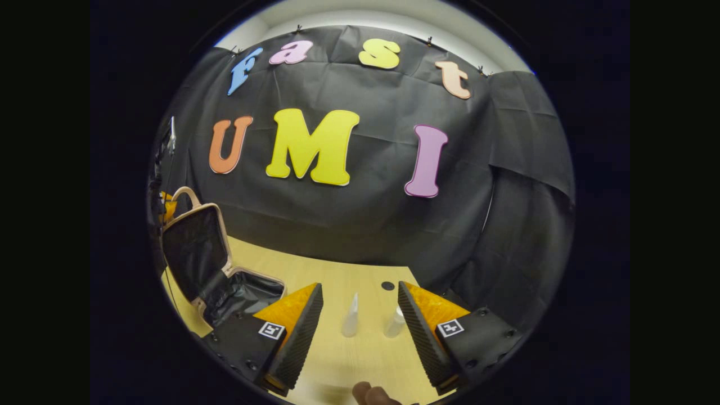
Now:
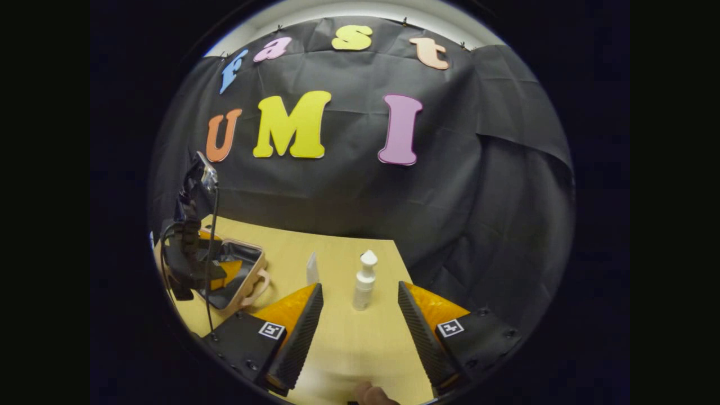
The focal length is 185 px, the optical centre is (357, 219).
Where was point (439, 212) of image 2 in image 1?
[451, 241]
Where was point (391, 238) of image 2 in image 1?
[406, 265]
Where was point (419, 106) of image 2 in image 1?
[445, 138]
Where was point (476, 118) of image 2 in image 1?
[490, 149]
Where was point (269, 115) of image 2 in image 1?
[286, 130]
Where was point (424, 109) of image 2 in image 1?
[448, 142]
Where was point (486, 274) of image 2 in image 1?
[491, 296]
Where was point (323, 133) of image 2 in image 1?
[348, 159]
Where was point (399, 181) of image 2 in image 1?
[418, 211]
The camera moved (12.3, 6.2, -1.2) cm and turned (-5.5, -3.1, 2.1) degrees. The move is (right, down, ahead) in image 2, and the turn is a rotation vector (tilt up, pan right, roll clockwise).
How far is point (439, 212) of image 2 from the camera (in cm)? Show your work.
Same point in image 1: (451, 241)
Lens distortion: too large to triangulate
Depth ≈ 81.3 cm
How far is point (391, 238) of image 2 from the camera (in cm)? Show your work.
Same point in image 1: (406, 265)
Lens distortion: too large to triangulate
Depth ≈ 86.0 cm
